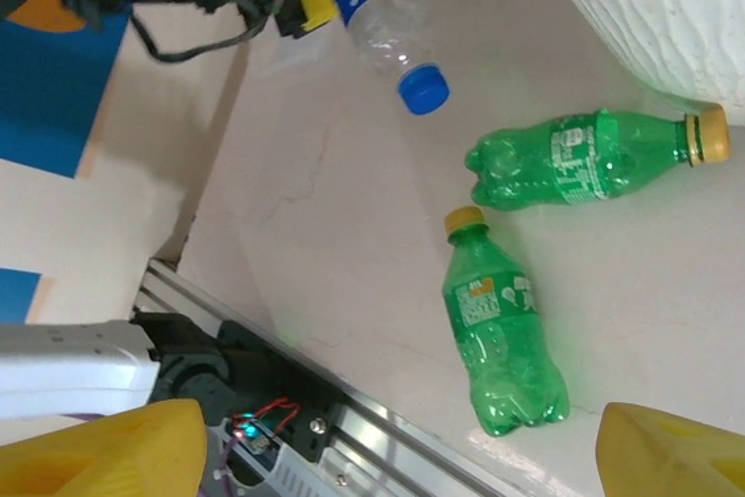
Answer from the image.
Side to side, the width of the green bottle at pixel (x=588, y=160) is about 0.057m.
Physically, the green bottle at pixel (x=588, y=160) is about 0.157m in length.
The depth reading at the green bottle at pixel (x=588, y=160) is 0.320m.
